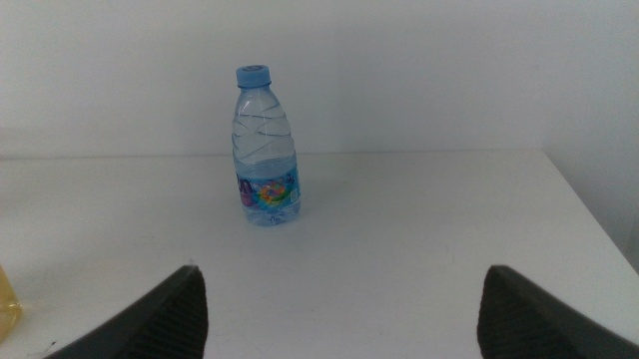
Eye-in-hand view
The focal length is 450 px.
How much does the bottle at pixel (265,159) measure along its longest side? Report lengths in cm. 16.5 cm
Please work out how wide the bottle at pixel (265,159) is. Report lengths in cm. 6.3 cm
